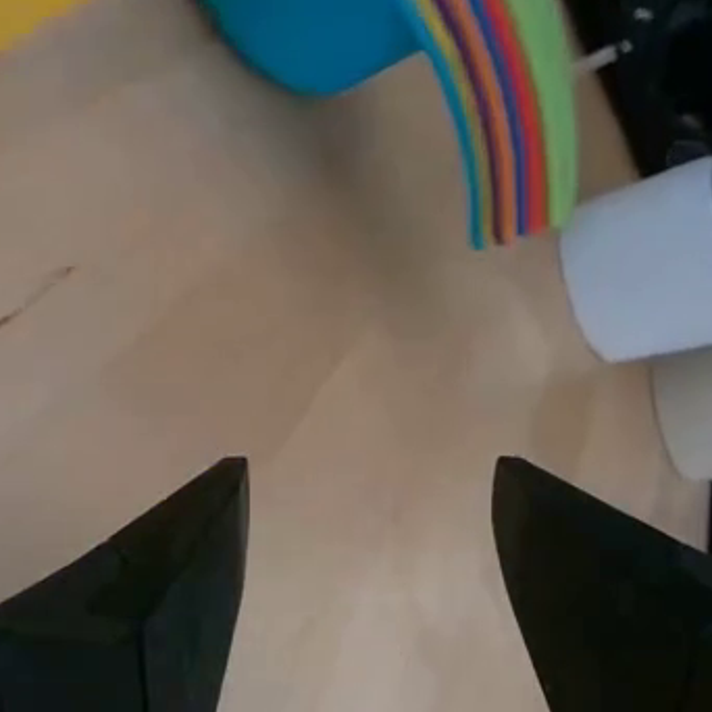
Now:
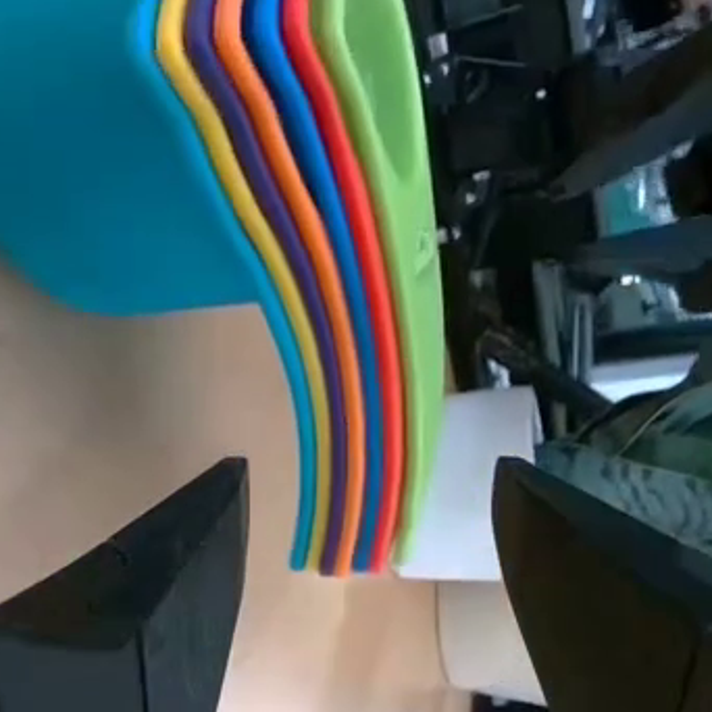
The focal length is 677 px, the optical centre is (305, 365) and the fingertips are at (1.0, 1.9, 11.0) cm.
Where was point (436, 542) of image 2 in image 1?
[631, 328]
